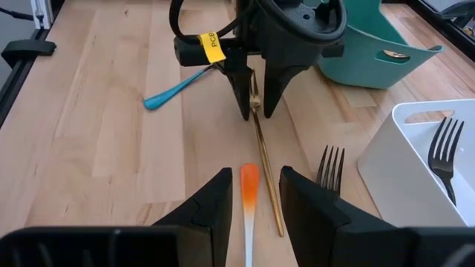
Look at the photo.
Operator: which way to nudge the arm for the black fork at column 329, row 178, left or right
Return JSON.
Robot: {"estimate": "right"}
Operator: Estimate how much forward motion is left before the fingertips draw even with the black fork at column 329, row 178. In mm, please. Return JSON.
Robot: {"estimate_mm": 134}
